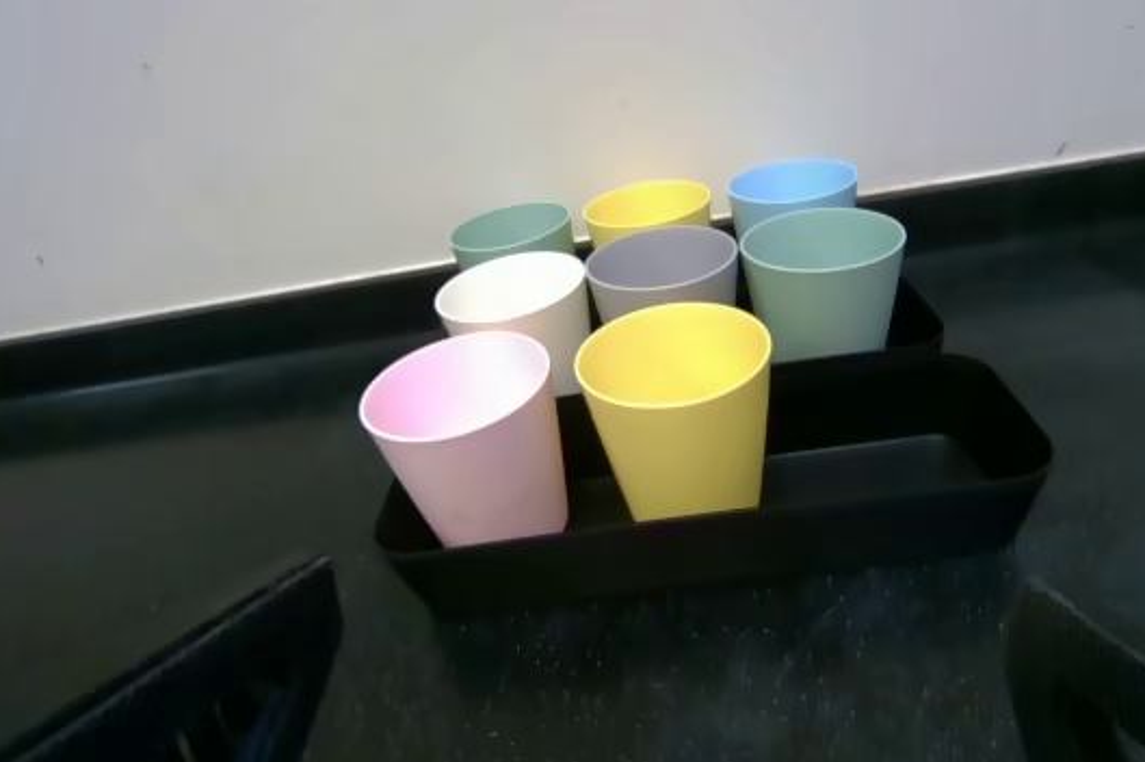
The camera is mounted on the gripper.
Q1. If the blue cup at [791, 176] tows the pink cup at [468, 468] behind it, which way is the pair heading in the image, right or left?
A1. right

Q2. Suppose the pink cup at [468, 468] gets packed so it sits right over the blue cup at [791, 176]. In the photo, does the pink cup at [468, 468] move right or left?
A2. right

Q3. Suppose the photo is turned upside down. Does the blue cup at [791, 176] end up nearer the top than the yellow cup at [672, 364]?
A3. no

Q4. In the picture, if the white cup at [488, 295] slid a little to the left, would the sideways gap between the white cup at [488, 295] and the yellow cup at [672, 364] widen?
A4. yes

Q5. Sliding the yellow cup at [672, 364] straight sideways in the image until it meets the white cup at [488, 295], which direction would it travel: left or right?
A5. left

